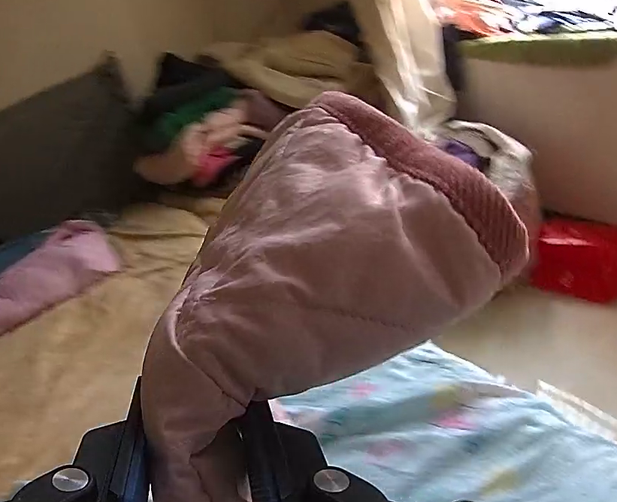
Depth comparison of the red bag near (579, 257) and pixel (116, 38): the farther is pixel (116, 38).
The range from the camera to pixel (203, 208) is 1.5 metres.
The range from the camera to pixel (541, 445) is 0.3 metres.
The range from the camera to pixel (73, 46) is 1.8 metres.
